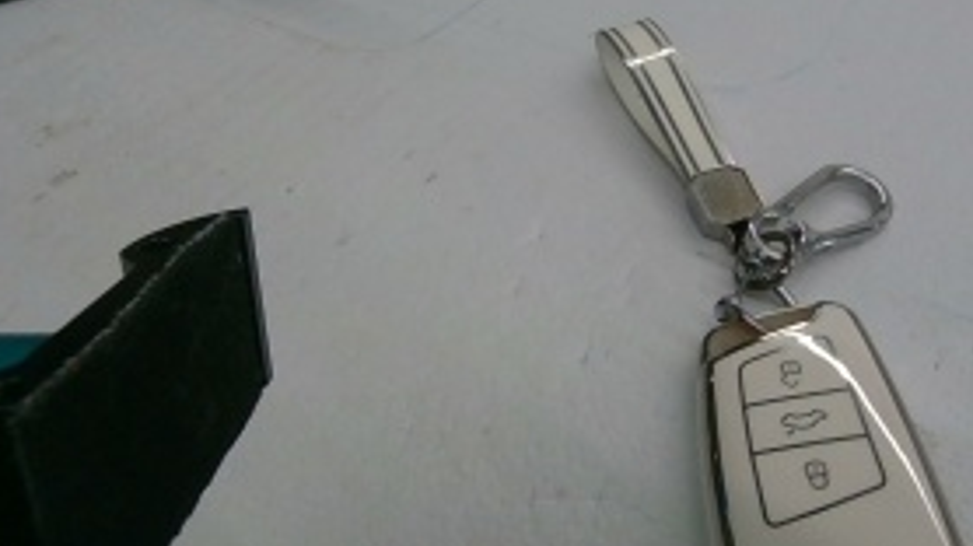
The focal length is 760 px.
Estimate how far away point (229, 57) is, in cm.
29.3
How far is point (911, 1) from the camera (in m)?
0.269
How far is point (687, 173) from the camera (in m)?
0.210
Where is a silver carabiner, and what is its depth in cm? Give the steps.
Pixel: (782, 243)
Opposite edges: (785, 197), (825, 255)
Apparent span = √((825 - 785)² + (255 - 197)²) = 70 px
Real span ≈ 1.9 cm
Depth = focal length · real span / apparent span = 760 · 1.9 / 70 = 20.6 cm
